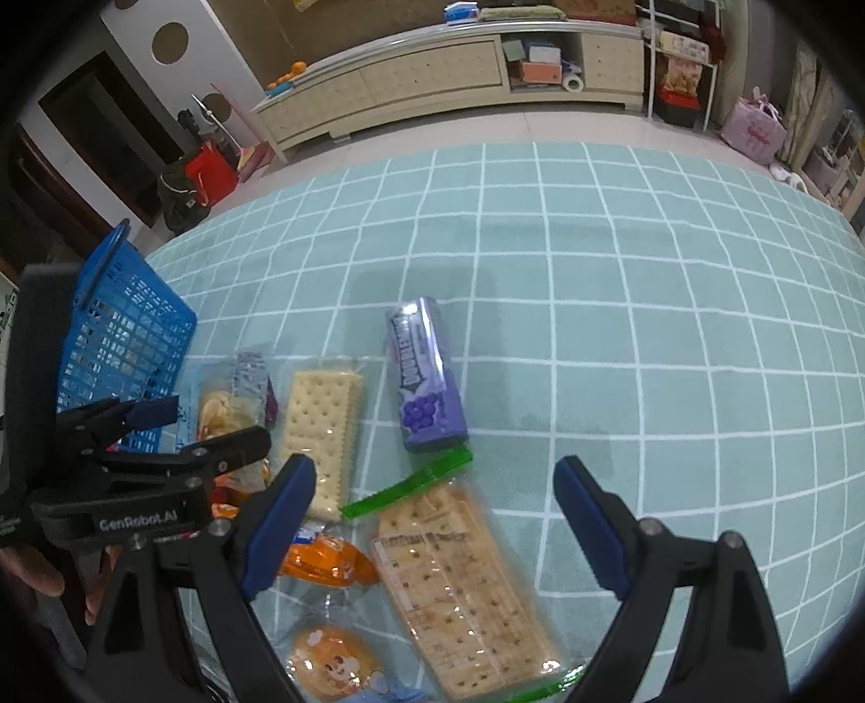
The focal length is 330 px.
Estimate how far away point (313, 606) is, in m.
0.138
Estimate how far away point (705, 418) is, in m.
0.125
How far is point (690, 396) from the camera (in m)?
0.132
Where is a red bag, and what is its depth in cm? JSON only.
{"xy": [211, 173], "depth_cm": 127.2}
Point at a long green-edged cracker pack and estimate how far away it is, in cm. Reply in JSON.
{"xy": [460, 584], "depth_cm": 11.9}
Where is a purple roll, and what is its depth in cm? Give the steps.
Location: (425, 379)
Edges: (399, 381), (450, 369)
Size in the image = sqrt((450 - 399)^2 + (381 - 369)^2) = 52 px
Real size: about 2.5 cm
Depth = focal length * real size / size in the image = 330 * 2.5 / 52 = 15.9 cm
